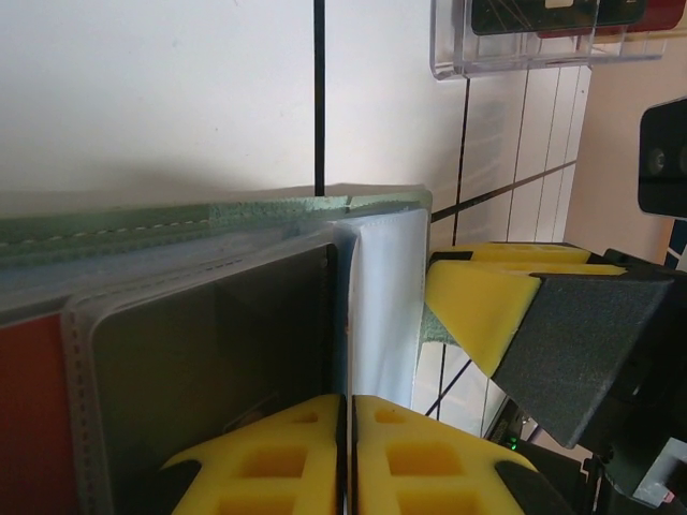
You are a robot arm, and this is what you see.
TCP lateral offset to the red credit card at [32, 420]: left 40 millimetres
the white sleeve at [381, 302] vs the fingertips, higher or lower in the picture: higher
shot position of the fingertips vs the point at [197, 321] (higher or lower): lower
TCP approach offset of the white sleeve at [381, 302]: 34 millimetres
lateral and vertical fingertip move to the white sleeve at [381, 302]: right 10 millimetres / up 8 millimetres
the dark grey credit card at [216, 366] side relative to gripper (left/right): left
